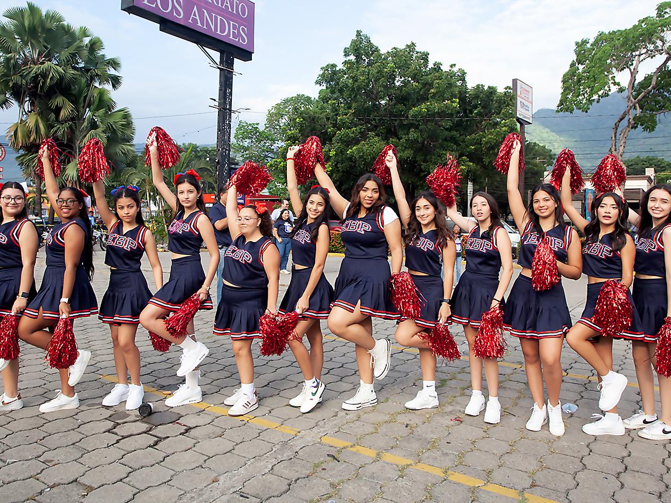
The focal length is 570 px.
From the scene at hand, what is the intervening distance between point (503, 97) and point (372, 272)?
2360 centimetres

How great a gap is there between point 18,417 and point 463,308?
11.5 ft

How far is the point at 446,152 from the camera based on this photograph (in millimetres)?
24307

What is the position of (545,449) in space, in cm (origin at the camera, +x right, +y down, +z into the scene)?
(141, 133, 384)

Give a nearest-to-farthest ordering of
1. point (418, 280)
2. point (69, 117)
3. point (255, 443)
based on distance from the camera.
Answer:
point (255, 443)
point (418, 280)
point (69, 117)

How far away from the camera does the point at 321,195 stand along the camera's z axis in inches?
178

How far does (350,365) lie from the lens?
5.97 m

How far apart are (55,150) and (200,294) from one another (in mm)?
1793

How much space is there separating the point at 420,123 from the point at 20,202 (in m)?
21.3

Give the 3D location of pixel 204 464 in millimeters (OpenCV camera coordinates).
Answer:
(-813, 1327, 3501)

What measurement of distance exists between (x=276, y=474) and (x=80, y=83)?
2105 cm

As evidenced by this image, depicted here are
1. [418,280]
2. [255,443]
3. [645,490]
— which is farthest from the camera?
[418,280]

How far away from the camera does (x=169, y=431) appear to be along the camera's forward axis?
13.2ft

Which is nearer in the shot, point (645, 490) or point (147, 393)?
point (645, 490)

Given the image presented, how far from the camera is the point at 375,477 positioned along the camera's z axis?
3369 millimetres

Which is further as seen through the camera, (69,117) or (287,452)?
(69,117)

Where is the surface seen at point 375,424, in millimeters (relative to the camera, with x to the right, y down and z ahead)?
(300, 1296, 4252)

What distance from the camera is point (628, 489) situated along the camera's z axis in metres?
3.26

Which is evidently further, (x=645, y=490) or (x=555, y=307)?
(x=555, y=307)

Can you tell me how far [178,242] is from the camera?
4639 millimetres

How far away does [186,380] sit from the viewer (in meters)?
4.71

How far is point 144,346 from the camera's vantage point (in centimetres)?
670

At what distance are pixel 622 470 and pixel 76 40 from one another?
22.7 metres
